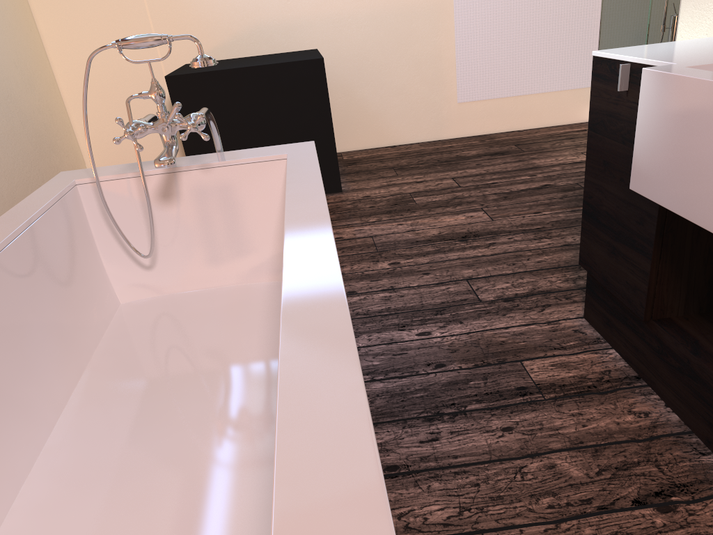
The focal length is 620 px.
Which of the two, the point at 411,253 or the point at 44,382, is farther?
the point at 411,253

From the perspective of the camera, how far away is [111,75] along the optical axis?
14.3ft

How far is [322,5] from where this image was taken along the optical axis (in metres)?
4.31

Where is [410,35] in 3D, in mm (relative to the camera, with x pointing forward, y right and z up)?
(4450, 389, 1853)

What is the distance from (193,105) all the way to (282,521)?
328 centimetres

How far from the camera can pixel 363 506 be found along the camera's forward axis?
538 millimetres

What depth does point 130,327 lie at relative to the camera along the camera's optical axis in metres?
1.72

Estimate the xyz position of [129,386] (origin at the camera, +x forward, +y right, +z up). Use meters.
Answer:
(1.44, -0.53, -0.22)

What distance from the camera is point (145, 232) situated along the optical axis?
187 centimetres

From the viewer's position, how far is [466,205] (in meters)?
3.30

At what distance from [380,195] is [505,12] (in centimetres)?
190

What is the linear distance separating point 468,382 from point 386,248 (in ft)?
3.75

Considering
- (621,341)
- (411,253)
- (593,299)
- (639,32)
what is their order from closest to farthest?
(621,341) < (593,299) < (411,253) < (639,32)

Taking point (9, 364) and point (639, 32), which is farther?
point (639, 32)

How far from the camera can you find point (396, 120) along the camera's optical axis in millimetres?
4706

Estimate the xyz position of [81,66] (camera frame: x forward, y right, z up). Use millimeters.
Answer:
(4317, -1927, 1578)

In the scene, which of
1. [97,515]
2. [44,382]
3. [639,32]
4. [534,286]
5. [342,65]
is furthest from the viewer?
[342,65]

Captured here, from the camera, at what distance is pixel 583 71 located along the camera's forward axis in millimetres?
4675

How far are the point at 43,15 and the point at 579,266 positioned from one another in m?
3.87

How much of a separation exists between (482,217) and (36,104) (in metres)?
2.93

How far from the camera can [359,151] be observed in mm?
4727

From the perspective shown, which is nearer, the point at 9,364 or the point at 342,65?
the point at 9,364

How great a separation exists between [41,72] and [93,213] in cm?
290
